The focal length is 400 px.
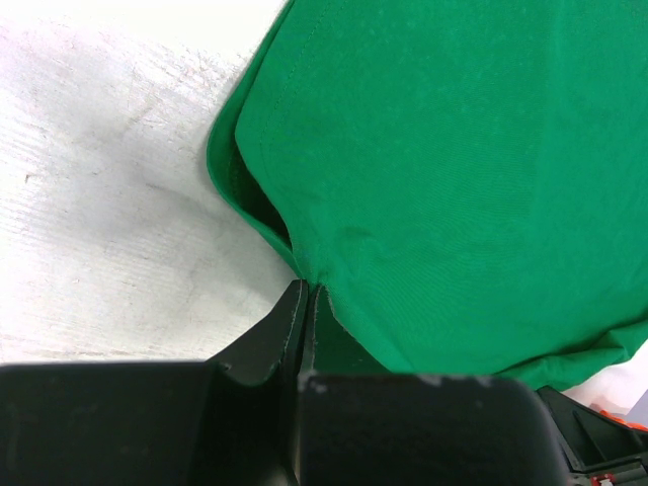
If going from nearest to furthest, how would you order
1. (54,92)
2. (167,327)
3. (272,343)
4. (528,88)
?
(272,343)
(54,92)
(167,327)
(528,88)

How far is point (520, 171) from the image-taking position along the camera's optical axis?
0.906 feet

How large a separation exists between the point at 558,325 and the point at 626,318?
0.133 meters

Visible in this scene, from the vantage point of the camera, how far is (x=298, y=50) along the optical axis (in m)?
0.176

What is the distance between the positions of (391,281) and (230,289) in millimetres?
109

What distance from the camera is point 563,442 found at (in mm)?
391

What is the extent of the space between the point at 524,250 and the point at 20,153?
329 mm

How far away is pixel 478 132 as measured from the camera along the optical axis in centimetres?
24.3

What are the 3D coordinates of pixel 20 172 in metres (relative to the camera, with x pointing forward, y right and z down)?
(0.149, -0.114, -0.028)

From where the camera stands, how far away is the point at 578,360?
1.439 ft

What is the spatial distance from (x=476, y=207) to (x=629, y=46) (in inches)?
6.01

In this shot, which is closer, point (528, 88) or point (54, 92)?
point (54, 92)

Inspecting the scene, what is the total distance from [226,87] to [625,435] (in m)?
0.471

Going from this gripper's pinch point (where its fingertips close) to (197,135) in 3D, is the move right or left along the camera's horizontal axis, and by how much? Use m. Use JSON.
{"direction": "left", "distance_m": 0.049}

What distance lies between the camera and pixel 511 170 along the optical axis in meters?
0.272

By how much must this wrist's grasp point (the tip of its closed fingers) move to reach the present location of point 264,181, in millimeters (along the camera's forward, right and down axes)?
(42, -22, -49)

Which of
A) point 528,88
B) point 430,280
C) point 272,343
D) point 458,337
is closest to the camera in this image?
point 272,343

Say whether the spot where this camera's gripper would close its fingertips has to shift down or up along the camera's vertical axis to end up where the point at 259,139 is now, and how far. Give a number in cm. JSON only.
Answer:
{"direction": "up", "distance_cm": 6.7}

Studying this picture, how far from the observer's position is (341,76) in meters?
0.190

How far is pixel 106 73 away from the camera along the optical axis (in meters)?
0.148

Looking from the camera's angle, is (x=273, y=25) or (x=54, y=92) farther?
(x=273, y=25)

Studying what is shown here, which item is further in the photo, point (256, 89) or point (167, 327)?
point (167, 327)

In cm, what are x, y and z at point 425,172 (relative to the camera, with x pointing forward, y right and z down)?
(23.9, 6.2, -4.5)

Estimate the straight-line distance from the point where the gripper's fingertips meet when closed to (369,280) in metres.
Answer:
0.111

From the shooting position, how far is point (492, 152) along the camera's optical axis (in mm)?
256

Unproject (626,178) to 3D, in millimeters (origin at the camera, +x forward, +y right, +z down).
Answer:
(345, 267, -60)

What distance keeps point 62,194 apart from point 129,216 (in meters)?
0.026
